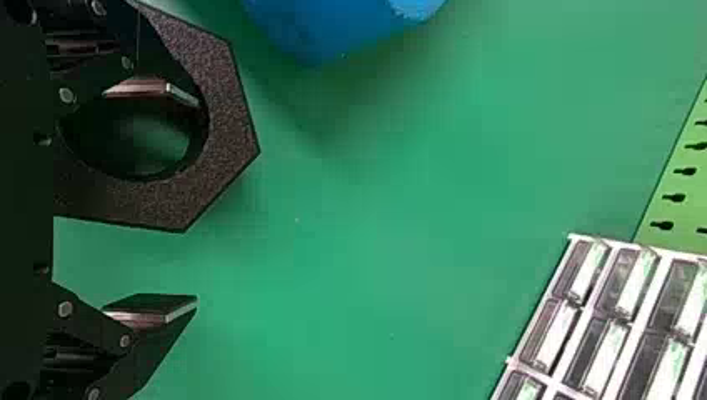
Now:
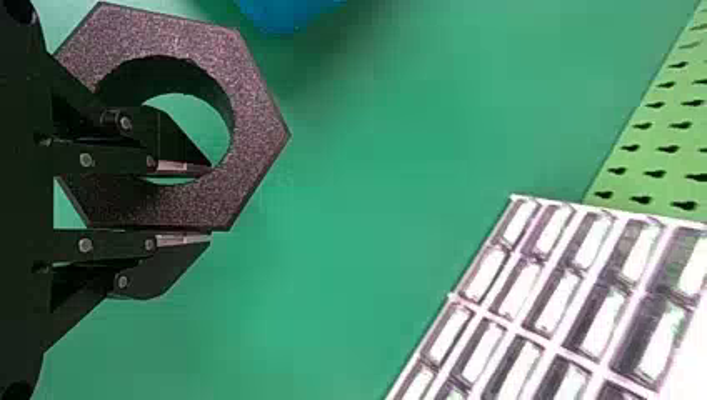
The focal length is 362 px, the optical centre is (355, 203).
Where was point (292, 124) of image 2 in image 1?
[329, 174]
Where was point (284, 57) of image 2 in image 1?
[318, 91]
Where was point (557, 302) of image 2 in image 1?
[665, 379]
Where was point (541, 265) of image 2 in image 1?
[626, 328]
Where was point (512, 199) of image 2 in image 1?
[572, 239]
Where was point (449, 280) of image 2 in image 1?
[502, 340]
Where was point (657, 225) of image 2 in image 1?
out of view
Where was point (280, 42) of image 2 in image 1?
[313, 73]
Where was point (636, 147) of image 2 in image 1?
[692, 171]
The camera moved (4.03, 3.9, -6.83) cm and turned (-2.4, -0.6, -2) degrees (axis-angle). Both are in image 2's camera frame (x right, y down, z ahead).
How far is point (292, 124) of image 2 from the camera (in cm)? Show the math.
Same point in image 1: (329, 174)
Lens distortion: small
Corrected for the turn = (329, 174) rotated by (2.4, 0.6, 2) degrees = (334, 158)
Disparity in x = 334 - 292 = 42 px
Pixels from centre = 334 - 355 = -21 px
Depth = (focal length * move right - pixels from centre * move ahead) / disparity = (362 * 4.03 - (-21) * (-6.83)) / 42 = (1458.86 - 143.43) / 42 = 1315.43 / 42 = 31.3 cm
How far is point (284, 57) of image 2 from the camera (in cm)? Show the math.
Same point in image 1: (318, 91)
Lens distortion: small
Corrected for the turn = (318, 91) rotated by (2.4, 0.6, 2) degrees = (326, 73)
Disparity in x = 326 - 284 = 42 px
Pixels from centre = 326 - 355 = -29 px
Depth = (focal length * move right - pixels from centre * move ahead) / disparity = (362 * 4.03 - (-29) * (-6.83)) / 42 = (1458.86 - 198.07) / 42 = 1260.79 / 42 = 30.0 cm
